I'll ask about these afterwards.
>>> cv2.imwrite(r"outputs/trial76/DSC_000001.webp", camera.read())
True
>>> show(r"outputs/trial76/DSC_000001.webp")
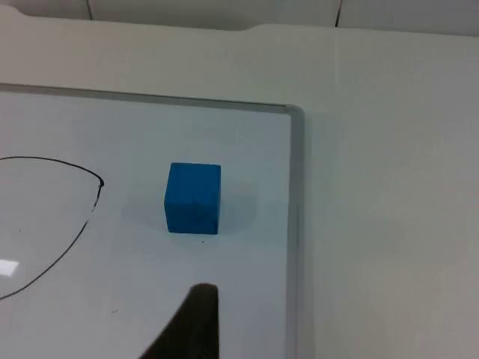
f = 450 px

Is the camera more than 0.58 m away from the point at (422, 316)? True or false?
False

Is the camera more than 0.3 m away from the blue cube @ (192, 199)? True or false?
True

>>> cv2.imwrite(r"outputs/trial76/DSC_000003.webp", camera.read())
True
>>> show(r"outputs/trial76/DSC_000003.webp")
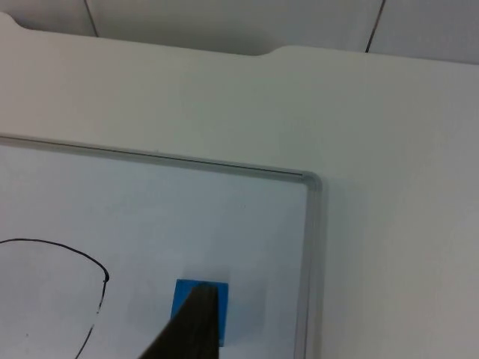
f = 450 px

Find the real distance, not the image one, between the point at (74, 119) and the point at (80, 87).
Approximately 0.053 m.

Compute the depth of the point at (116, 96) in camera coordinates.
Its depth is about 0.604 m.

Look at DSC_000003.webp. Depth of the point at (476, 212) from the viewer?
About 0.526 m from the camera.

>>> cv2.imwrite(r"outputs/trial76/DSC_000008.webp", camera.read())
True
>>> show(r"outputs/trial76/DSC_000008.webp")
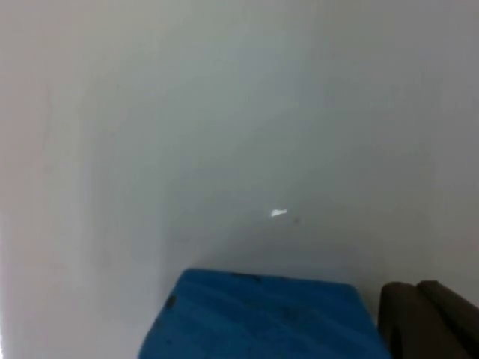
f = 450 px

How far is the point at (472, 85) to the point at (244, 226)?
Somewhere around 0.076 m.

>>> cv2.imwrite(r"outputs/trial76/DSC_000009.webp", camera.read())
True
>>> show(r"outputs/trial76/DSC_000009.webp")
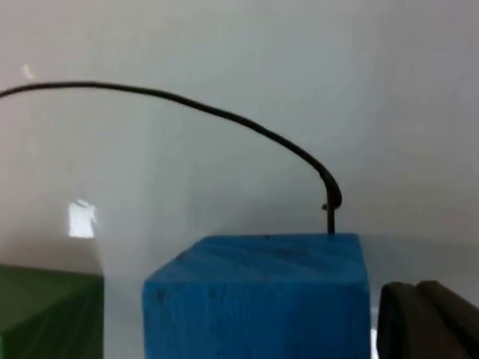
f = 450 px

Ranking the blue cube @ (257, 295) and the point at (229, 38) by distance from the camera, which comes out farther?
The point at (229, 38).

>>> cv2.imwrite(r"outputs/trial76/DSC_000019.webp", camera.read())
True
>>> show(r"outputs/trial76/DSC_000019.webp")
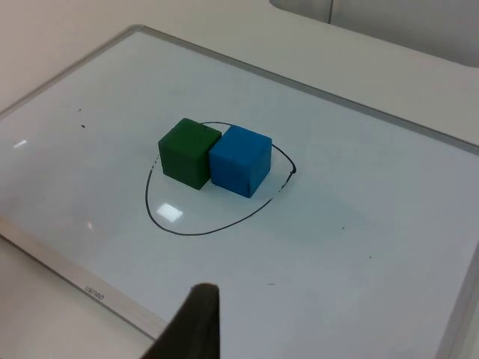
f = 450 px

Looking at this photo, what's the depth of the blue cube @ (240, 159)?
Looks like 0.460 m.

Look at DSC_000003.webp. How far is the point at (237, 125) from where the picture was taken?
It's 0.583 m away.

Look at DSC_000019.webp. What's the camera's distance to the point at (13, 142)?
About 0.556 m.

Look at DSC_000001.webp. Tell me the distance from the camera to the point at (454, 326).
I'd estimate 0.401 m.

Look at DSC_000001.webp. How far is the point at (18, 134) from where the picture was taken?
Around 0.539 m.

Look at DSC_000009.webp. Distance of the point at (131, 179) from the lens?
It's 0.156 m away.

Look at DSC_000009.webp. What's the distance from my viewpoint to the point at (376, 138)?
It's 0.138 m away.

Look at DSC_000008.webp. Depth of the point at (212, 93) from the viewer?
Approximately 0.133 m.

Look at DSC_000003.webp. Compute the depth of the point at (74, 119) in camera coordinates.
Looks like 0.584 m.

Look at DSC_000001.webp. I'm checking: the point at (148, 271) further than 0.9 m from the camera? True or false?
False

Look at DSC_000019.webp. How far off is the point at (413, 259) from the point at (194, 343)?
I get 0.406 m.

